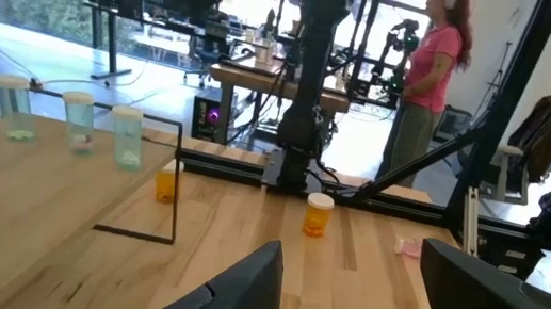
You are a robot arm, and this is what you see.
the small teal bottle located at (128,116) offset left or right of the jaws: Left by 7.7 inches
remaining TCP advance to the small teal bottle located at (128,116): 9.5 inches
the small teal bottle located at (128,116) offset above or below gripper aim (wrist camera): Up by 0.5 inches
